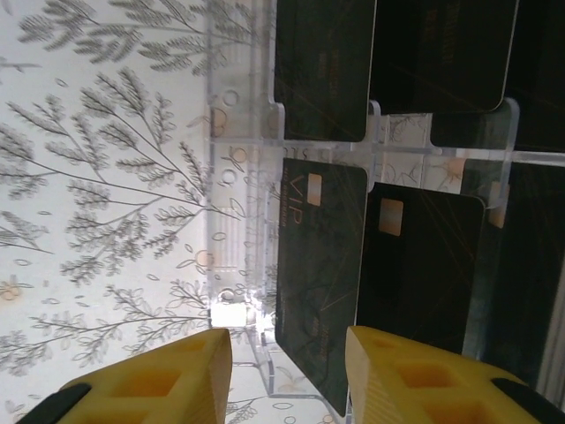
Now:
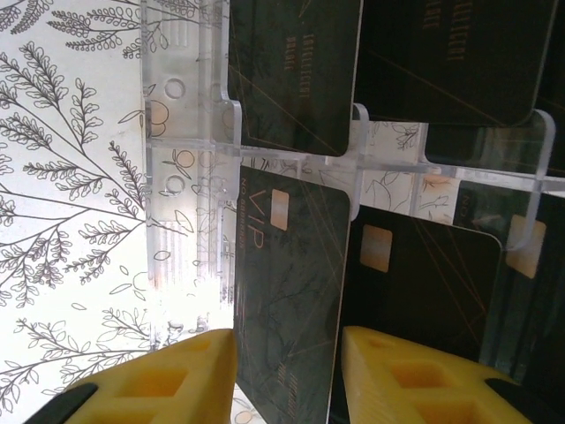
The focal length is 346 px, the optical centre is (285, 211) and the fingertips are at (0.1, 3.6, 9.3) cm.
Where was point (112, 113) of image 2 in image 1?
[183, 119]
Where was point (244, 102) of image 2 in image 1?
[287, 106]
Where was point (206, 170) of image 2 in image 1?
[255, 164]
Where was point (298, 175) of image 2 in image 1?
[330, 161]
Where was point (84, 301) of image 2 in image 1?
[157, 273]
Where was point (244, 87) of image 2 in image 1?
[287, 94]
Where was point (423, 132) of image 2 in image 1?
[427, 121]
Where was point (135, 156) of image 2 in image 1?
[199, 153]
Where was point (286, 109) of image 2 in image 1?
[319, 108]
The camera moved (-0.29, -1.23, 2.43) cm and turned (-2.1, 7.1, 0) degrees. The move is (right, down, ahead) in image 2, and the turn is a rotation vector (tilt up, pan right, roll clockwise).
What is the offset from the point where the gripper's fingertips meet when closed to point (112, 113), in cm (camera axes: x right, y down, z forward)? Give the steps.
In image 1: (183, 119)
Lens distortion: small
Without the rotation = (183, 119) rotated by (2.1, -7.1, 0) degrees = (133, 101)
Parallax in x = 133 - 112 = 21 px
Pixels from centre = 133 - 285 = -152 px
Depth = (focal length * move right - pixels from centre * move ahead) / parallax = (346 * (-0.29) - (-152) * 2.43) / 21 = (-100.34 - (-369.36)) / 21 = 269.02 / 21 = 12.8 cm
Right of the camera = (x - centre x) * depth / focal length = (112 - 285) * 12.8 / 346 = -6.4 cm
Down from the camera = (y - centre y) * depth / focal length = (113 - 211) * 12.8 / 346 = -3.6 cm
From the fingertips = (right, down, depth) - fingertips = (-6.4, -3.6, 12.8) - (0.1, 3.6, 9.3) = (-6.5, -7.2, 3.5) cm
Would the fingertips close on that exact spot? no
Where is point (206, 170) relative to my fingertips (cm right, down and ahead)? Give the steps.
In image 1: (255, 164)
Lens distortion: small
Without the rotation = (255, 164) rotated by (2.1, -7.1, 0) degrees = (211, 150)
Parallax in y = 150 - 170 = -20 px
Pixels from centre = 150 - 211 = -61 px
Depth = (focal length * move down - pixels from centre * move ahead) / parallax = (346 * (-1.23) - (-61) * 2.43) / (-20) = (-425.58 - (-148.23)) / (-20) = -277.35 / (-20) = 13.9 cm
Right of the camera = (x - centre x) * depth / focal length = (206 - 285) * 13.9 / 346 = -3.2 cm
Down from the camera = (y - centre y) * depth / focal length = (170 - 211) * 13.9 / 346 = -1.6 cm
From the fingertips = (right, down, depth) - fingertips = (-3.2, -1.6, 13.9) - (0.1, 3.6, 9.3) = (-3.3, -5.2, 4.6) cm
Would the fingertips close on that exact spot? no
